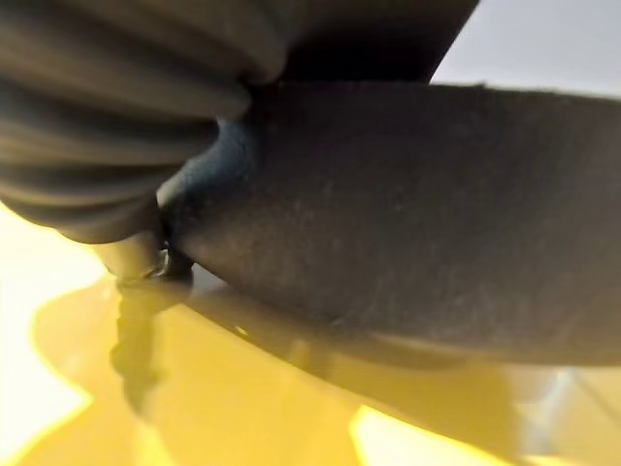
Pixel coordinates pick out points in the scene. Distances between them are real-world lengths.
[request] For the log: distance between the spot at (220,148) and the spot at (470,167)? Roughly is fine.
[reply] Around 2 in.
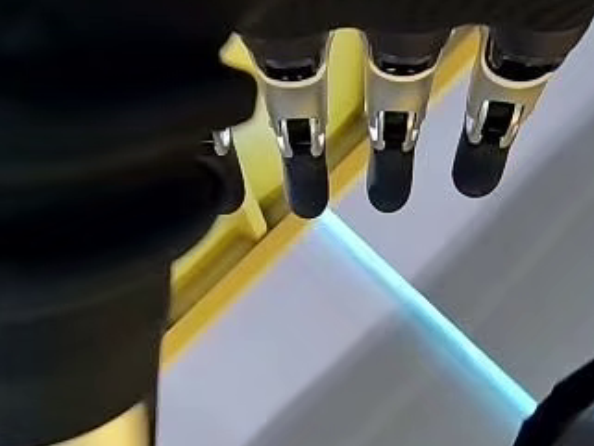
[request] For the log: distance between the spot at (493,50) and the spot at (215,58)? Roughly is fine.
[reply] Around 3 in.
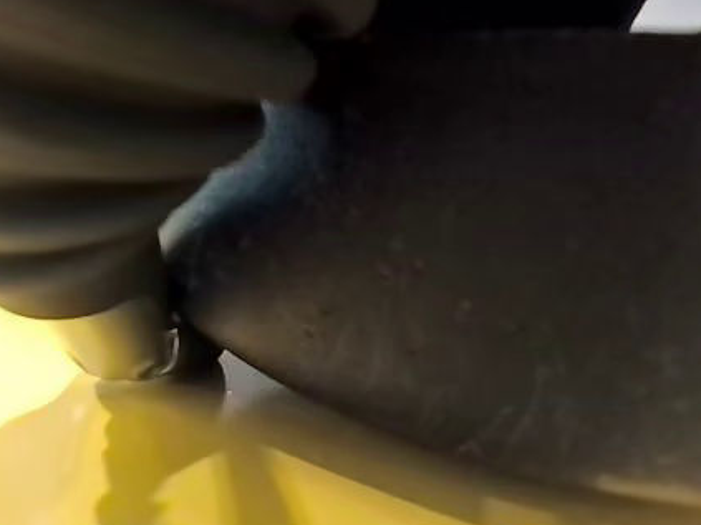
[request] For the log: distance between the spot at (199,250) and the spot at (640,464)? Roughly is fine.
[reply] Around 3 in.
